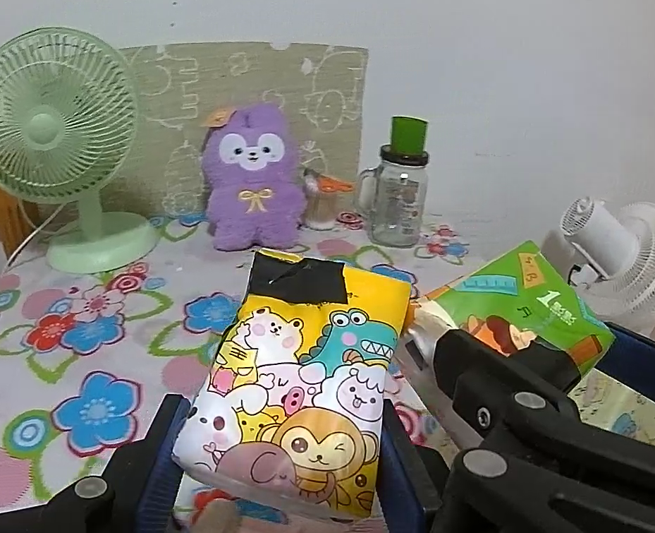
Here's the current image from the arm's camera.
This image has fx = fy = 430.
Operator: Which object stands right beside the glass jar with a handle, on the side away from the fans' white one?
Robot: A small clear container with an orange top is next to the glass jar.
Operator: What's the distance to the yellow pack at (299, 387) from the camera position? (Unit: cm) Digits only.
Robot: 11
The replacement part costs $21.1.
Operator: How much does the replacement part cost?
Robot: $21.1
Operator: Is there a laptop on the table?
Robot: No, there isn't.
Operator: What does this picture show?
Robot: A robot gripper is around a cartoon-animal packet above a flowery tablecloth, with a purple plush toy, fans and a glass jar behind it.
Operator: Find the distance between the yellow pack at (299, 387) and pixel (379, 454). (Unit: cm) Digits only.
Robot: 3
